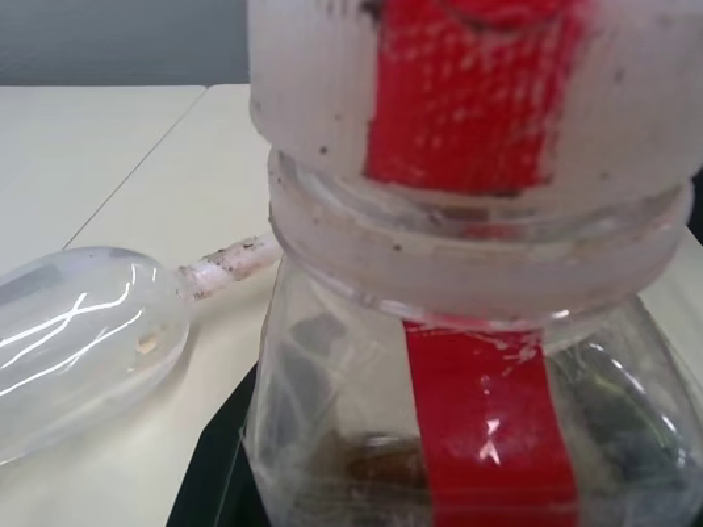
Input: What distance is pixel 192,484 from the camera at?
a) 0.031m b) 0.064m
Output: b
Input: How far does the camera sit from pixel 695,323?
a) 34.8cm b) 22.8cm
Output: b
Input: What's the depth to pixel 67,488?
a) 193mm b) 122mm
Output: a
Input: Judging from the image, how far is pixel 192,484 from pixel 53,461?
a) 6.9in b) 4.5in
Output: a
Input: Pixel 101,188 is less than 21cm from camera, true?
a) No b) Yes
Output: a
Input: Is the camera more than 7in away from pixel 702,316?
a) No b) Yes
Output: b
